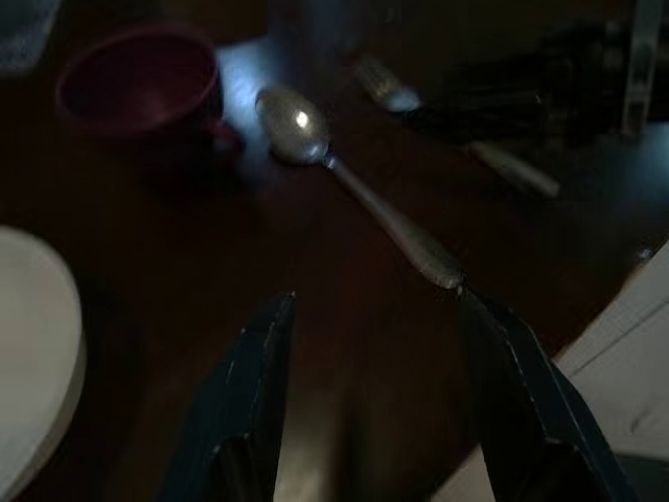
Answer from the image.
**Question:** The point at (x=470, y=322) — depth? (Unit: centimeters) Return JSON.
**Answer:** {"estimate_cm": 9.8}

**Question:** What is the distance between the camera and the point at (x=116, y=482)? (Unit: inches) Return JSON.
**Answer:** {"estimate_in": 7.5}

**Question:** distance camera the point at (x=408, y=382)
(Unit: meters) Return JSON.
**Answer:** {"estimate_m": 0.208}

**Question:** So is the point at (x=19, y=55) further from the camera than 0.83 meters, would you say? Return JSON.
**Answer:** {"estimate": false}

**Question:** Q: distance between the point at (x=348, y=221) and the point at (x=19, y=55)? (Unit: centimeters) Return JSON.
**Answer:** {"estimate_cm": 33.7}

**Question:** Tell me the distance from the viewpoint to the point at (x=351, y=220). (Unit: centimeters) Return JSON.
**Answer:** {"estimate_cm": 26.2}

